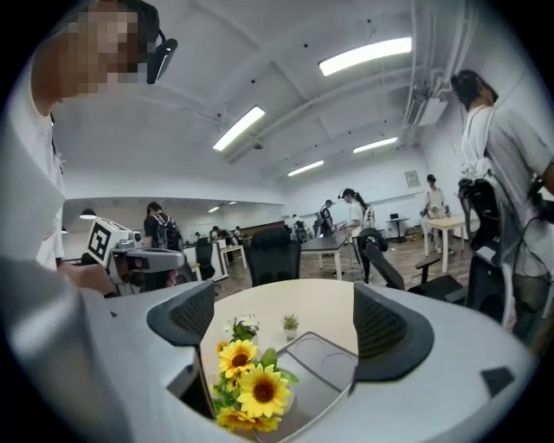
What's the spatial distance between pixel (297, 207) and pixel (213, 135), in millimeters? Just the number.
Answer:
4457
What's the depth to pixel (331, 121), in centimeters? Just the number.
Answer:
280.7
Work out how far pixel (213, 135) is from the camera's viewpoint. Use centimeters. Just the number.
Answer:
281.9
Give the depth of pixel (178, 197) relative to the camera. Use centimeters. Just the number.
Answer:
281.8
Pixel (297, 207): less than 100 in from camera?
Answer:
Nope
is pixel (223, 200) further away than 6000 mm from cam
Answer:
Nope
